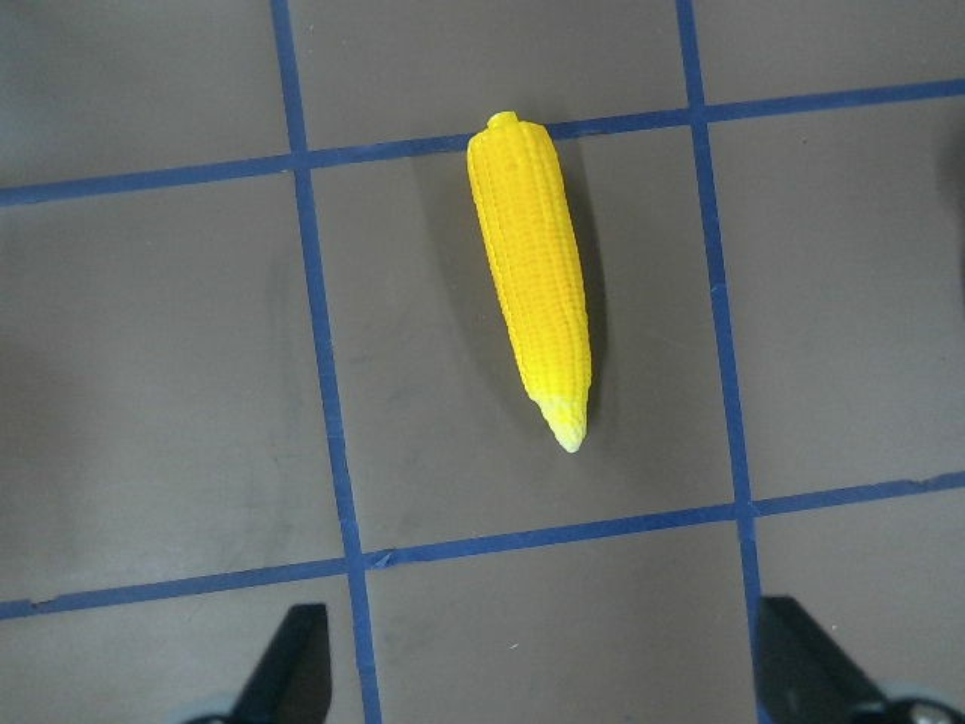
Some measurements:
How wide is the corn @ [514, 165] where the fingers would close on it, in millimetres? about 45mm
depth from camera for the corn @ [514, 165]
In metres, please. about 0.358m
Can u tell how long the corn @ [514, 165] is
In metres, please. about 0.184m
